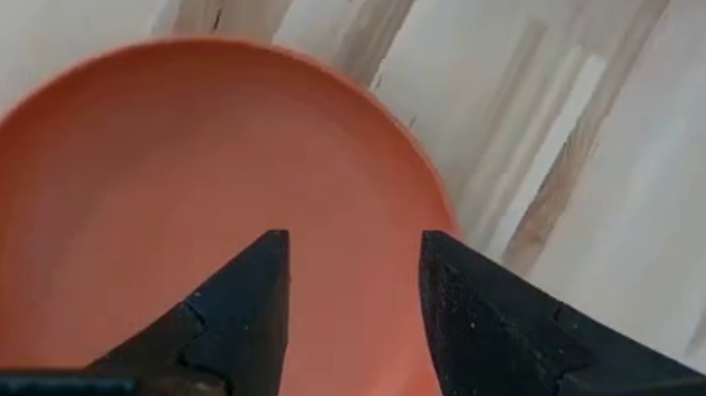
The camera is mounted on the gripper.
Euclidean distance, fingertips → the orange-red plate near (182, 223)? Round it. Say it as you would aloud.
fourteen centimetres
